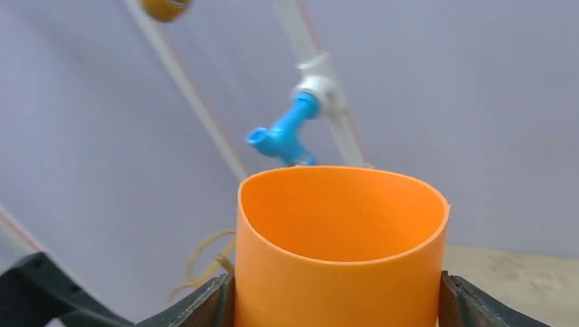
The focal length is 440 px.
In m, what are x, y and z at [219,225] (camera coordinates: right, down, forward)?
(-0.144, 0.134, 0.955)

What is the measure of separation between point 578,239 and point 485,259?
16.1cm

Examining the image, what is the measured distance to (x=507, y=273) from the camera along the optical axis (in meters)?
0.696

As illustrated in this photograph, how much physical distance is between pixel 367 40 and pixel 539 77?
25.3 centimetres

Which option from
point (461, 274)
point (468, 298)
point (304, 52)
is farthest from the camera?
point (461, 274)

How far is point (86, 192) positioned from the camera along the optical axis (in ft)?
2.556

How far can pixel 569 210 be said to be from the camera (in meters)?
0.612

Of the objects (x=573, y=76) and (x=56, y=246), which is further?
(x=56, y=246)

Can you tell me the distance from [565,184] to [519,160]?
0.236 feet

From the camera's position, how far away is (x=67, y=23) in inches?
30.13

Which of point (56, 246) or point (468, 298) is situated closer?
point (468, 298)

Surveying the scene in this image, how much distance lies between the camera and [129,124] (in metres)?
0.831

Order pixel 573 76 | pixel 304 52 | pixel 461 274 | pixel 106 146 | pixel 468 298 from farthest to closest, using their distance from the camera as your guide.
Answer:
pixel 106 146 → pixel 461 274 → pixel 573 76 → pixel 304 52 → pixel 468 298

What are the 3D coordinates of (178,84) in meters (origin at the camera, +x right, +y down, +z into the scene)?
(-0.201, -0.143, 0.854)

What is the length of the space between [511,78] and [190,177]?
2.032ft

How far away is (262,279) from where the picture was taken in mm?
122

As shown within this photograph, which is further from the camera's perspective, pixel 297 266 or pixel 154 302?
pixel 154 302

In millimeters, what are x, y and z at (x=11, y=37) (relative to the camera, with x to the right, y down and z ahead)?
(-406, -185, 715)

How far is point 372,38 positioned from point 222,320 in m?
0.604

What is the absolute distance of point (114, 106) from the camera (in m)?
0.813

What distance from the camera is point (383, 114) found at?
0.733m

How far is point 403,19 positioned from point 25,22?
1.851 ft

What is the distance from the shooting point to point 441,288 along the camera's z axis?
12.7cm
